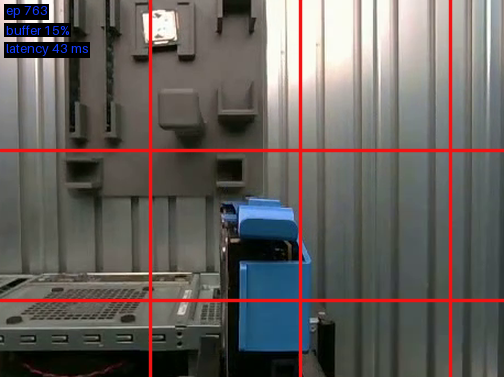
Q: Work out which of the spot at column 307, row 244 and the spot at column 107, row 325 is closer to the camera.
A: the spot at column 107, row 325
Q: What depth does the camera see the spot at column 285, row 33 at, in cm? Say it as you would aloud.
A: forty-seven centimetres
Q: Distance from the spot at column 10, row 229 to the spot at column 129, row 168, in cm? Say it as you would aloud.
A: fifteen centimetres
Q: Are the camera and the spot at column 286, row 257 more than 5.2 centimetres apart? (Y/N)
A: Y
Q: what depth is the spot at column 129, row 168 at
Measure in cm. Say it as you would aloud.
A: forty-five centimetres
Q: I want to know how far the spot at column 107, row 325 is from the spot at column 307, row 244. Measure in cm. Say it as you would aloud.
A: twenty-four centimetres
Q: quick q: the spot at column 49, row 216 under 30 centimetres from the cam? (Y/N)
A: N
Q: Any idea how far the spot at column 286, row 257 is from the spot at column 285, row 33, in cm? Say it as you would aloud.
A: thirty-nine centimetres
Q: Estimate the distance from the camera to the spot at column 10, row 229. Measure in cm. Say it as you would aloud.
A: forty-five centimetres
